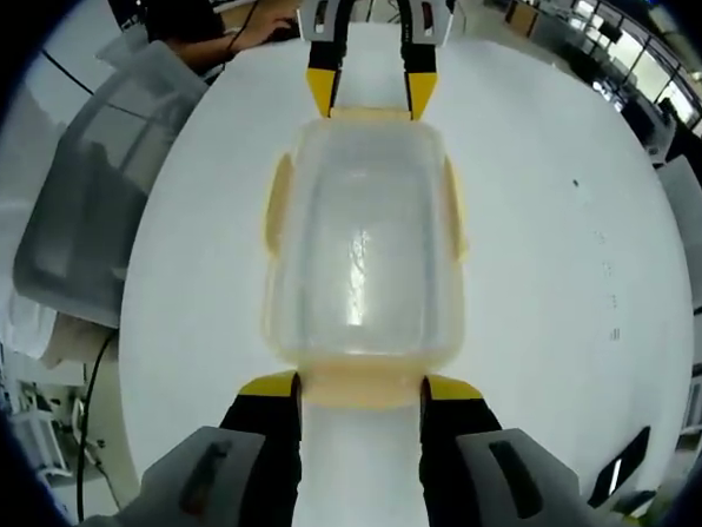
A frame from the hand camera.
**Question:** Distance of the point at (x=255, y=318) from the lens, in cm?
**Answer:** 19.6cm

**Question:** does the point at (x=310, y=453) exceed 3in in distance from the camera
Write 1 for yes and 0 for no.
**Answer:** 1

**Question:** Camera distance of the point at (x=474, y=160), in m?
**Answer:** 0.237m

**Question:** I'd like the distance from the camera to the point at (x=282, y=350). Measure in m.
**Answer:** 0.186m

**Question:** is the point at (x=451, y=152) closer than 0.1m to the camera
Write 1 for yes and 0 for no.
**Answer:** 0

